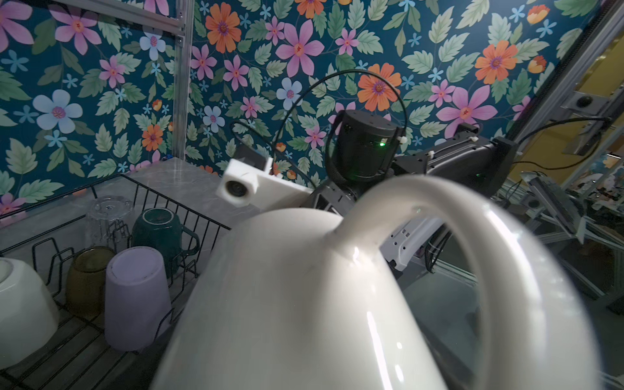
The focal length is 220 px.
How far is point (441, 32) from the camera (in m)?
0.552
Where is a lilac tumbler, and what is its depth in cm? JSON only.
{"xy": [137, 302], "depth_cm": 28.2}
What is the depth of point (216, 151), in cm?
85.3
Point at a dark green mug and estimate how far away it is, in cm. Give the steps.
Location: (157, 230)
Opposite edges: (139, 216), (183, 256)
Span in pixels = √((183 - 139)² + (256 - 216)²) = 59 px
Real span ≈ 10.7 cm
Depth = focal length × real span / span in pixels = 220 × 10.7 / 59 = 39.9 cm
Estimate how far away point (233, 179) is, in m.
0.188
